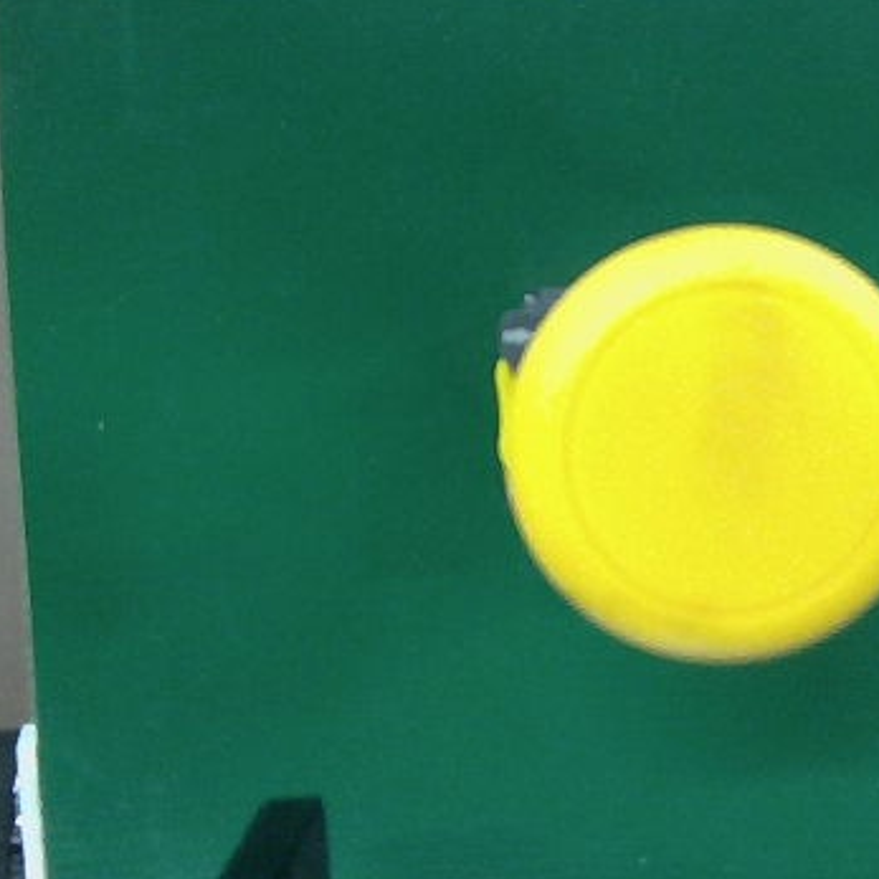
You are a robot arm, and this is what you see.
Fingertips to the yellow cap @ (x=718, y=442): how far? 5.8 centimetres
